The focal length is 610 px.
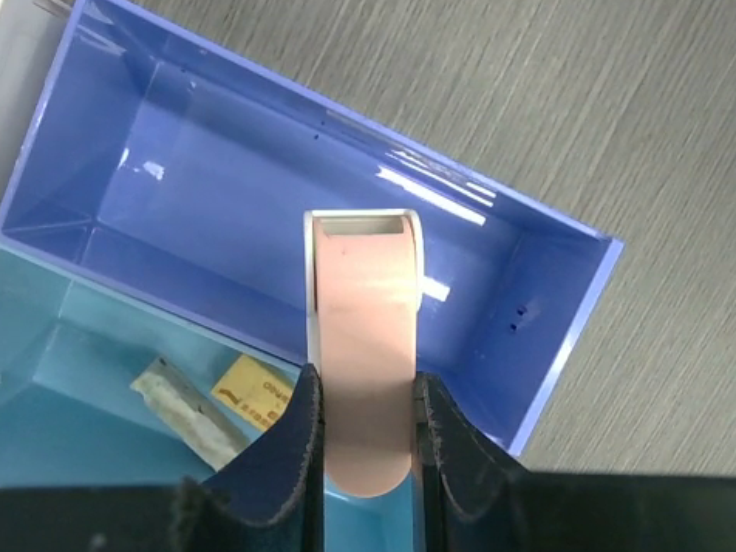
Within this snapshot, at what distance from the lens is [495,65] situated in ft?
0.798

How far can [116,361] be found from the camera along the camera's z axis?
251 millimetres

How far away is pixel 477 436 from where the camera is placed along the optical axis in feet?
0.326

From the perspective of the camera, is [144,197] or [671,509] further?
[144,197]

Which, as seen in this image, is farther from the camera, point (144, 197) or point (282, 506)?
point (144, 197)

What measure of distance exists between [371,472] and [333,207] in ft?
0.427

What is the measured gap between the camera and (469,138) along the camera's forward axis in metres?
0.247

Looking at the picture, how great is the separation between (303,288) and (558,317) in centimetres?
10.6

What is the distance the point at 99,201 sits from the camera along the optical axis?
24.0cm

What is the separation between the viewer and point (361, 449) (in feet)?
0.454

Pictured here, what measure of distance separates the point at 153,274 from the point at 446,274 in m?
0.114

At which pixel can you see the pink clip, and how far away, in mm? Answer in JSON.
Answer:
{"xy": [361, 333], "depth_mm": 132}

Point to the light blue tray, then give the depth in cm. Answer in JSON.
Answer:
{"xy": [36, 395], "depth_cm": 23.9}

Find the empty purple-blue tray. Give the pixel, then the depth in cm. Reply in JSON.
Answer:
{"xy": [206, 163], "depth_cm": 24.2}

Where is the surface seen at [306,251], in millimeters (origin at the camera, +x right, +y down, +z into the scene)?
(-13, -5, 134)

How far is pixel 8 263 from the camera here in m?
0.184

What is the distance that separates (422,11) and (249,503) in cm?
21.5

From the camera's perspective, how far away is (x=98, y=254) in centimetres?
19.8

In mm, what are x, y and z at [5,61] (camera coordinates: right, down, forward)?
(-93, -55, 161)

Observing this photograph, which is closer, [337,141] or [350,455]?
[350,455]
